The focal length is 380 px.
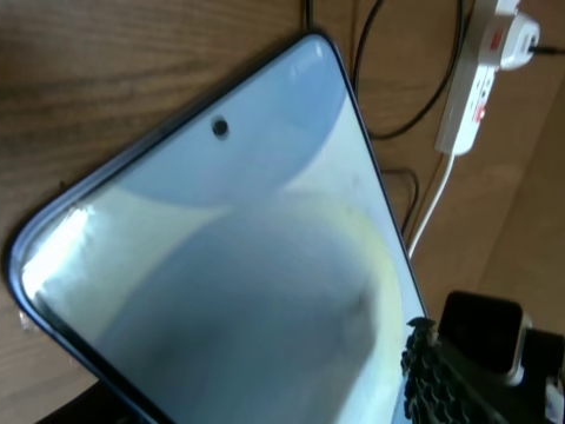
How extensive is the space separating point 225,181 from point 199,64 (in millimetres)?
71

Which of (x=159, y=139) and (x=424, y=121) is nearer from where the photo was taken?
(x=159, y=139)

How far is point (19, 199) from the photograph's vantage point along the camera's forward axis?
0.605 feet

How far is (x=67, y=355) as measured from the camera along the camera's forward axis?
0.772 feet

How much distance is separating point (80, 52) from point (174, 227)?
10.2 cm

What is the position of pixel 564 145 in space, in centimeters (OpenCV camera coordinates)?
(53.9, -12.7, 72.2)

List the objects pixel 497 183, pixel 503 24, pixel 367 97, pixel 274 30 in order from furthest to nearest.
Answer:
pixel 497 183 → pixel 503 24 → pixel 367 97 → pixel 274 30

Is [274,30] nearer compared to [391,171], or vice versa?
[274,30]

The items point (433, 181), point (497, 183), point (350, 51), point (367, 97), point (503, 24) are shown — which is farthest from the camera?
point (497, 183)

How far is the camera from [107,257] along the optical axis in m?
0.21

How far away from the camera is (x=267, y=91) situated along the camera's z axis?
10.00 inches

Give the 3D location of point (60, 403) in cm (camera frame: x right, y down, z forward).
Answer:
(-14.4, 12.4, 24.6)

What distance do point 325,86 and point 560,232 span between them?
2.311 ft

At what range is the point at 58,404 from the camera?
24.5cm

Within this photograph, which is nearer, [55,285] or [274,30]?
[55,285]

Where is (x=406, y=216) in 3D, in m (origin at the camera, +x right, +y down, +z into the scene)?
(0.156, 0.005, 0.481)

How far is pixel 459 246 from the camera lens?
2.201ft

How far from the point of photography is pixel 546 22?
0.55 meters

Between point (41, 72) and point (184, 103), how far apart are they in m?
0.07

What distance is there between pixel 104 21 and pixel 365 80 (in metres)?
0.21

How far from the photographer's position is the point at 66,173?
0.20 meters

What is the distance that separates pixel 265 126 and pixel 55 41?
12.7 centimetres

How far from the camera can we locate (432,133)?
44.0 cm
